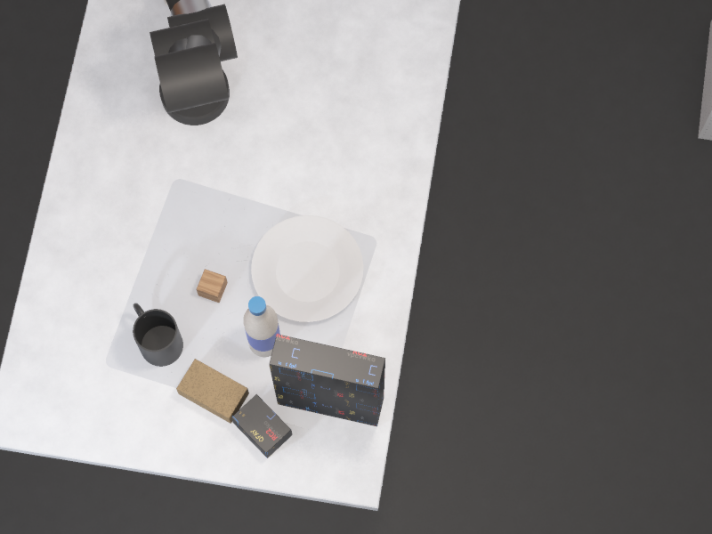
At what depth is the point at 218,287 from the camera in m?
3.013

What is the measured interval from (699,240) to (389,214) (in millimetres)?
956

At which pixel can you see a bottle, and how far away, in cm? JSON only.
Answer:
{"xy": [261, 327], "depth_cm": 286.2}

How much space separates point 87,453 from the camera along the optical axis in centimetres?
296.2

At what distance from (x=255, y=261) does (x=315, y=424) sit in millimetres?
322

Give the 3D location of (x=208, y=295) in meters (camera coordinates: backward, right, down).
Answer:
(-3.019, -0.269, 0.051)

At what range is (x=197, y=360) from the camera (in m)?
2.970

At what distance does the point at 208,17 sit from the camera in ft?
9.877

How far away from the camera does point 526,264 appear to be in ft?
12.207

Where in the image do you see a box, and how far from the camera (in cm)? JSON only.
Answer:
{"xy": [213, 391], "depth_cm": 295.2}

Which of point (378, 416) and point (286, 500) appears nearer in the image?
point (378, 416)

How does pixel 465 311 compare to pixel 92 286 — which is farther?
pixel 465 311

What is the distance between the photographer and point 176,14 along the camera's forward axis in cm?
304.9

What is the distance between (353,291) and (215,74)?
482 millimetres

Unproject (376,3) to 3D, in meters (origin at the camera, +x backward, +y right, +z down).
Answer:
(-3.238, 0.041, -0.516)

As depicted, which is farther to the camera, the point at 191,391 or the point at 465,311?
the point at 465,311

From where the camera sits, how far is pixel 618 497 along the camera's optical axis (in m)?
3.555

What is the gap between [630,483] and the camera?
3.564 metres

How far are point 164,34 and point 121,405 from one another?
67.2 cm
